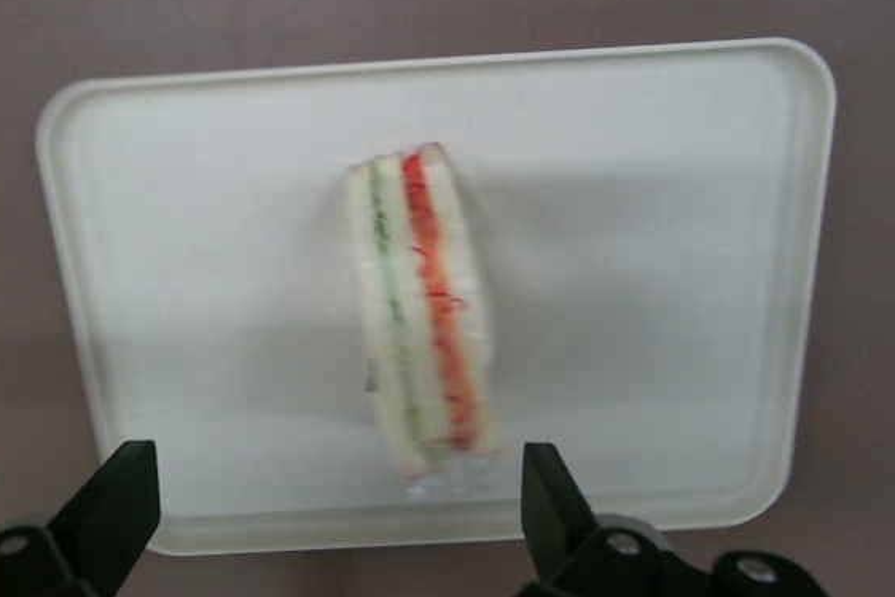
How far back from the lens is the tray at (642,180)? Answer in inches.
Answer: The camera is 12.1 inches from the tray at (642,180).
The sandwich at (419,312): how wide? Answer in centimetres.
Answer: Approximately 5.0 centimetres.
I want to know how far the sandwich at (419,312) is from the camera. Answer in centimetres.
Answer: It's 24.1 centimetres away.
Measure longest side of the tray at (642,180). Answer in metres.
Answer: 0.389 metres or so.
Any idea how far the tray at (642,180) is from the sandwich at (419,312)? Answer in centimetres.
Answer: Approximately 14.4 centimetres.
